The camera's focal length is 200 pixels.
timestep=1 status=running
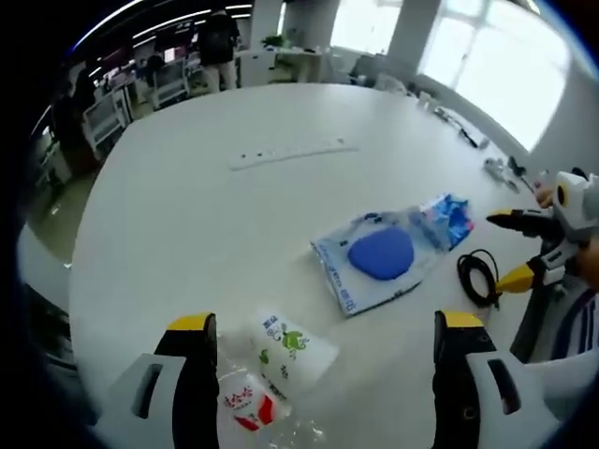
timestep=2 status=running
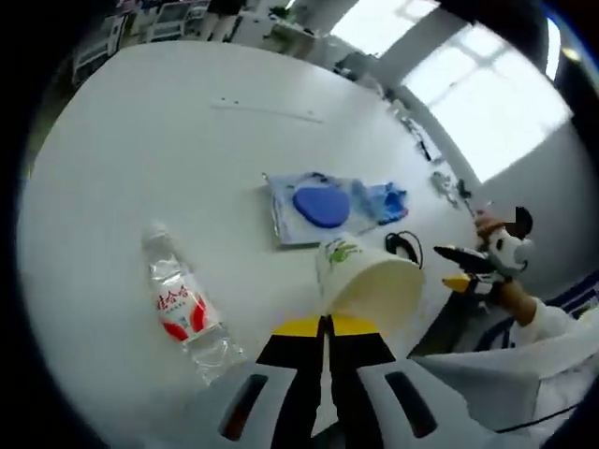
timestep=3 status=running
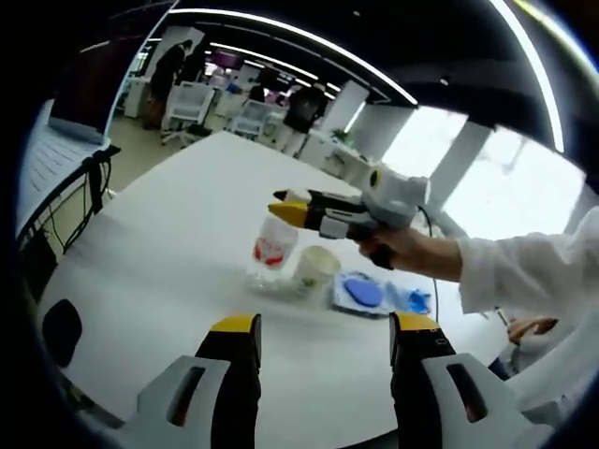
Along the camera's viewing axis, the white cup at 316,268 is 31.2 centimetres out.
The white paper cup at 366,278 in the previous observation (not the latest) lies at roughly 11.5 centimetres from the camera.
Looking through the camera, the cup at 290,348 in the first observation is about 14.5 centimetres away.
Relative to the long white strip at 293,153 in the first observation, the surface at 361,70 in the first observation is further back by 142.3 centimetres.
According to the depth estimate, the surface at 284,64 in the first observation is 312.9 centimetres from the camera.
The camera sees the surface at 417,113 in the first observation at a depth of 78.2 centimetres.
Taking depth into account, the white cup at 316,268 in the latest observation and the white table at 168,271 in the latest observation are 24.1 centimetres apart.
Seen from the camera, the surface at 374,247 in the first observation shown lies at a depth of 27.6 centimetres.
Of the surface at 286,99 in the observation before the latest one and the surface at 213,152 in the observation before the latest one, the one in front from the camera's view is the surface at 213,152 in the observation before the latest one.
